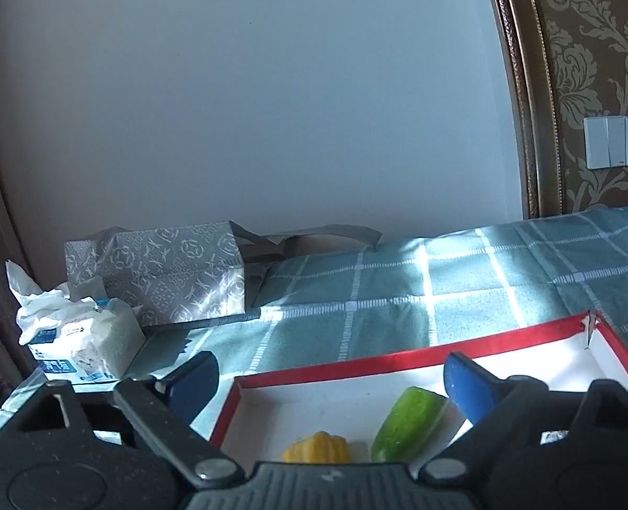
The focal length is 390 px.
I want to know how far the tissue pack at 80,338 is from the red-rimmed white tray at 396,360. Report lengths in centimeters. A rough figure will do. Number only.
34

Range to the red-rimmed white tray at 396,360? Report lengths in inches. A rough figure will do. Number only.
12

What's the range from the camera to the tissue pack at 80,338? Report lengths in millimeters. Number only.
384

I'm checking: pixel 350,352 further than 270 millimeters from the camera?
Yep

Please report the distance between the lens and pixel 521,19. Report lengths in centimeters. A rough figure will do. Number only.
46

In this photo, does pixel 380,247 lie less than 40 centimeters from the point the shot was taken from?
Nope

